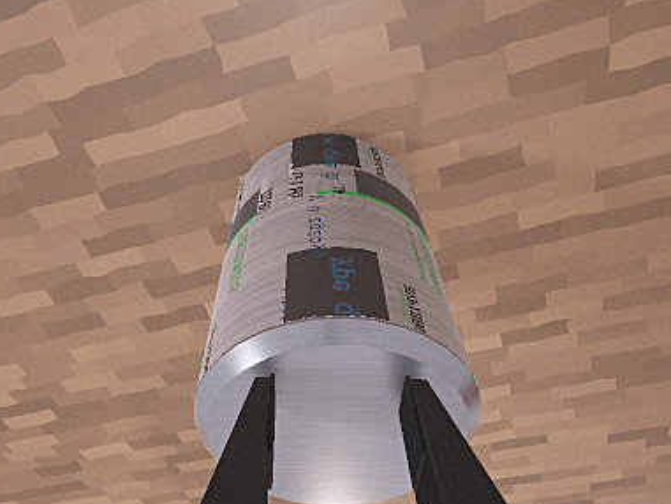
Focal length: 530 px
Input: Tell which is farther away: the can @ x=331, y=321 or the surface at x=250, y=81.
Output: the surface at x=250, y=81
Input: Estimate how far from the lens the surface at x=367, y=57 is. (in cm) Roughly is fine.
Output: 19 centimetres
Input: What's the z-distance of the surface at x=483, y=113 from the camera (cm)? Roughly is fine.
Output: 20 centimetres
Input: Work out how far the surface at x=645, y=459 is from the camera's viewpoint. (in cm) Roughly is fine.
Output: 34 centimetres
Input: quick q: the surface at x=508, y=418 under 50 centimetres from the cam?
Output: yes
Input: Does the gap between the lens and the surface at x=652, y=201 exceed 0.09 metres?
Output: yes
